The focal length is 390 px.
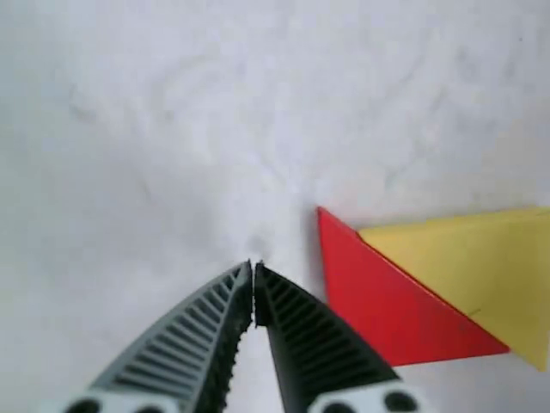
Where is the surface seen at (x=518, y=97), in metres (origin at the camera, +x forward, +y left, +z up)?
(0.130, -0.081, 0.037)

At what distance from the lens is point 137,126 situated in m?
0.134

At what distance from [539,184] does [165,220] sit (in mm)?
135

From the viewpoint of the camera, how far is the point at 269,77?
129 millimetres

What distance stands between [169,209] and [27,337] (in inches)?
3.28

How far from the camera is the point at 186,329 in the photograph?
0.309 ft

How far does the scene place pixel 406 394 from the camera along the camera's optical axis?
75mm

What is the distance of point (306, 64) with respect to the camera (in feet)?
0.418

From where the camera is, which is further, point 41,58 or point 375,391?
point 41,58

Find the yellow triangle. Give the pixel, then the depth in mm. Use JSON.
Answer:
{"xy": [464, 257], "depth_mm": 142}

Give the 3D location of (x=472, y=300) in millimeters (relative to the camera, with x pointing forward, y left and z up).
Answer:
(147, -75, -35)

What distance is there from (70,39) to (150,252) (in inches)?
3.04

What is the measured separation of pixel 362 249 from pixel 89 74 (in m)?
0.111

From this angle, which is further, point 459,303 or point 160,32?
point 459,303

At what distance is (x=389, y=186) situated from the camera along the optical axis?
0.457 feet

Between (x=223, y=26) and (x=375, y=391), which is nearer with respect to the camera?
(x=375, y=391)

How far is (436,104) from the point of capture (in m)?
0.131

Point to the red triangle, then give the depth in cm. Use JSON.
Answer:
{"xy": [378, 302], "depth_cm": 14.7}

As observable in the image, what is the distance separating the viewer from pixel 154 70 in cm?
12.9
